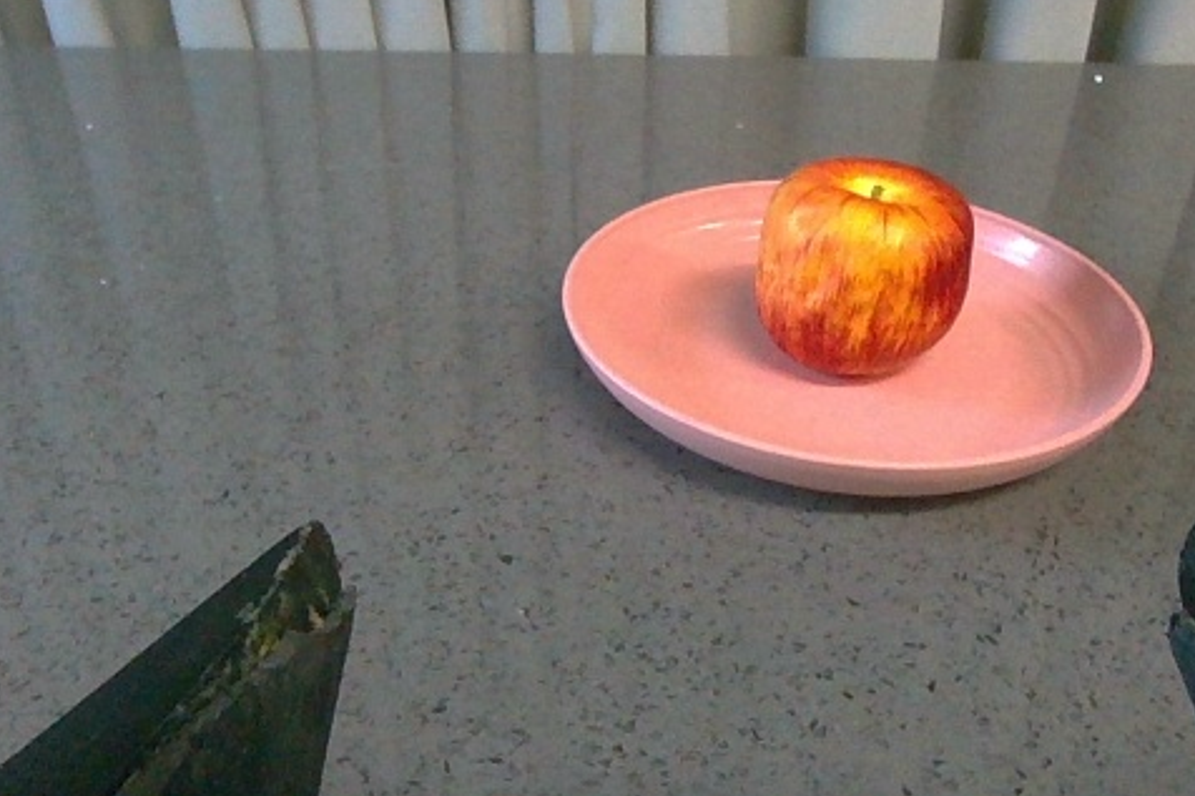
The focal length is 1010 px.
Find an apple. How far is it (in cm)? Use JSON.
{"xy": [867, 237], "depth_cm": 29.8}
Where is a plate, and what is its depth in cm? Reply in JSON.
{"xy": [1045, 355], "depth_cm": 34.3}
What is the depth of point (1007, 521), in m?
0.28
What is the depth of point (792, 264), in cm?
31.1
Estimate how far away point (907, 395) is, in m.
0.33
